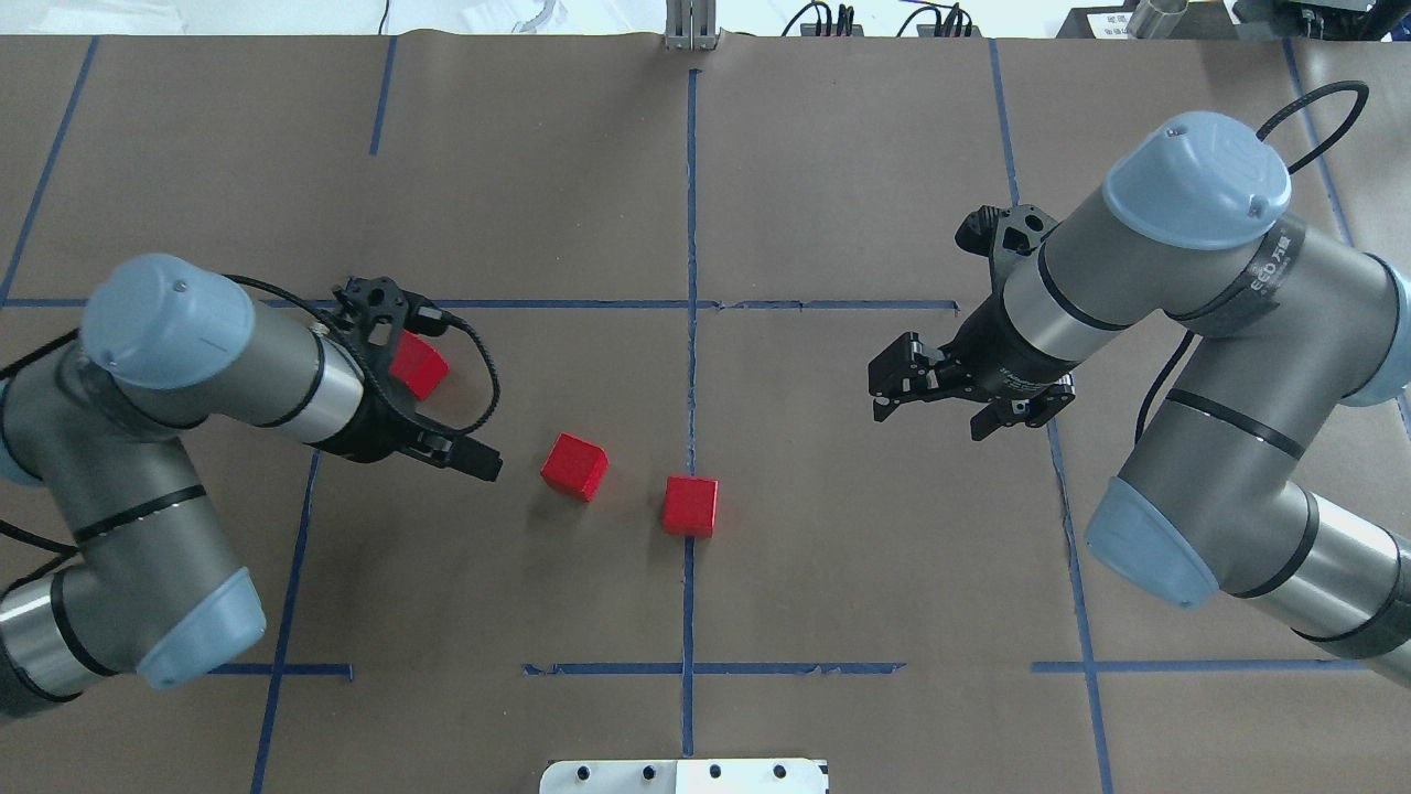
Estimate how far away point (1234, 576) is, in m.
0.43
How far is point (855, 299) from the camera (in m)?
0.90
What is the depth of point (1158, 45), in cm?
103.4
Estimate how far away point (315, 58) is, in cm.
102.3
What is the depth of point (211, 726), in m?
0.73
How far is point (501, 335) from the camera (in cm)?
88.1
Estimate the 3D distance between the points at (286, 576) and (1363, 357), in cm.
88.8
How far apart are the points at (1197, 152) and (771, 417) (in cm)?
52.2
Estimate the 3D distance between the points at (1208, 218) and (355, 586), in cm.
78.0
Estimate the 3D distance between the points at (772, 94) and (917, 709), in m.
0.76
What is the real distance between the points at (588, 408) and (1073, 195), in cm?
64.8
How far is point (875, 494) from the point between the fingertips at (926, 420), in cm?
17.3
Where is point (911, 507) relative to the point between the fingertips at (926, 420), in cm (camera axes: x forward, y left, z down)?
14.9, -2.6, 9.7
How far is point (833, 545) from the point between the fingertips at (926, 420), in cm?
19.5
